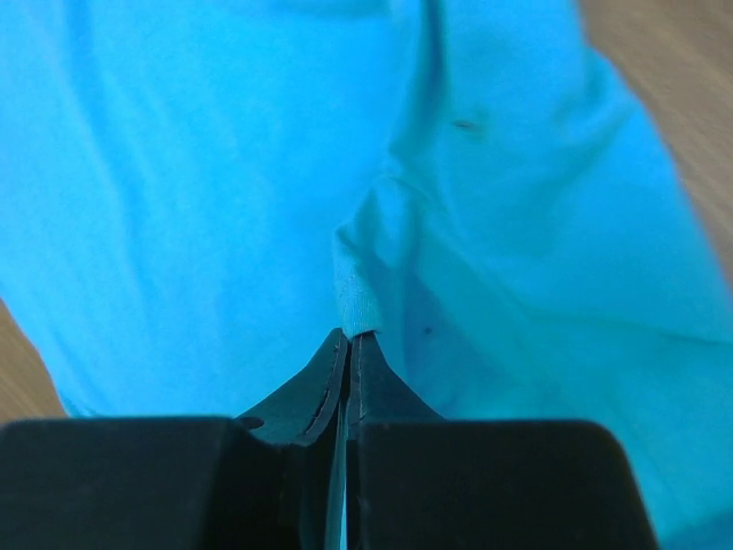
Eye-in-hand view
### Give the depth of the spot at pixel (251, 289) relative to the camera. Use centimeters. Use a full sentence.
The spot at pixel (251, 289) is at a depth of 21.3 centimeters.

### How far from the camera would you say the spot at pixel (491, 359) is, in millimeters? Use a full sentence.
The camera sees the spot at pixel (491, 359) at a depth of 182 millimeters.

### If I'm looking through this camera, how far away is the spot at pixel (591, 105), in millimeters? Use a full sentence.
Relative to the camera, the spot at pixel (591, 105) sits at a depth of 141 millimeters.

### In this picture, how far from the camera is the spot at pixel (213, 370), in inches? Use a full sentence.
From where the picture was taken, the spot at pixel (213, 370) is about 9.2 inches away.

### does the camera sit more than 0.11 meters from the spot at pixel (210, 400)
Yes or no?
yes

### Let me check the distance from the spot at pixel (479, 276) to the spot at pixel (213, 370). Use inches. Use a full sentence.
The distance of the spot at pixel (479, 276) from the spot at pixel (213, 370) is about 5.7 inches.

